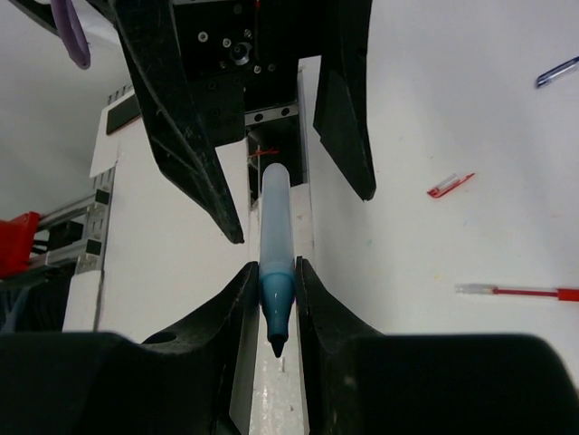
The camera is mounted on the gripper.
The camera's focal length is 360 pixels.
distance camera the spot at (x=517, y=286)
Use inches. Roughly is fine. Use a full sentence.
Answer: The camera is separated from the spot at (x=517, y=286) by 13 inches.
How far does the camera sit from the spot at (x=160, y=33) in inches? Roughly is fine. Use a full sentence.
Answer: The spot at (x=160, y=33) is at a depth of 6 inches.
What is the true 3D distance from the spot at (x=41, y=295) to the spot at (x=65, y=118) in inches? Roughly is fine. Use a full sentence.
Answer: The spot at (x=65, y=118) lies at a distance from the spot at (x=41, y=295) of about 22 inches.
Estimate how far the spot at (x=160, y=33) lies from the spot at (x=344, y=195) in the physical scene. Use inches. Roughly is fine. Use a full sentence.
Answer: Taking depth into account, the spot at (x=344, y=195) and the spot at (x=160, y=33) are 13 inches apart.
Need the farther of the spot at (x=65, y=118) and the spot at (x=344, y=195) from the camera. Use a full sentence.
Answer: Between the spot at (x=65, y=118) and the spot at (x=344, y=195), the one lying at greater depth is the spot at (x=65, y=118).
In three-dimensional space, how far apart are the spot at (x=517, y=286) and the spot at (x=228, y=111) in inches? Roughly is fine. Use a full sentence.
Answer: distance from the spot at (x=517, y=286) to the spot at (x=228, y=111) is roughly 12 inches
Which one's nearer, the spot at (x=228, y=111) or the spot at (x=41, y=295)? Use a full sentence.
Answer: From the camera's viewpoint, the closer of the spot at (x=228, y=111) and the spot at (x=41, y=295) is the spot at (x=228, y=111).
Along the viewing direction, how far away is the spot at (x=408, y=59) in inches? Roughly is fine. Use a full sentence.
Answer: From where the picture was taken, the spot at (x=408, y=59) is about 19 inches away.
